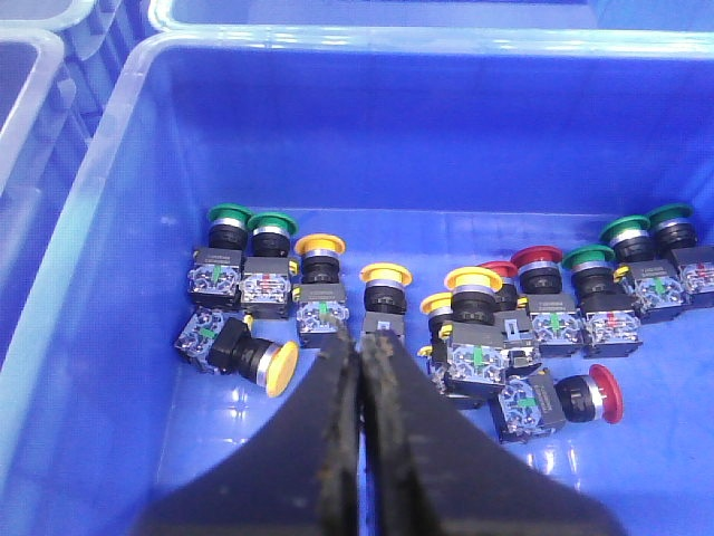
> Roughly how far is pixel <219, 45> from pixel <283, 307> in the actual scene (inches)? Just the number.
7.0
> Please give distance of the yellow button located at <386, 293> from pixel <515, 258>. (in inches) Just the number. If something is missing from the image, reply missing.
4.2
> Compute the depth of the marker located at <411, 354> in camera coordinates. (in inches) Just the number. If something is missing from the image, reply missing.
missing
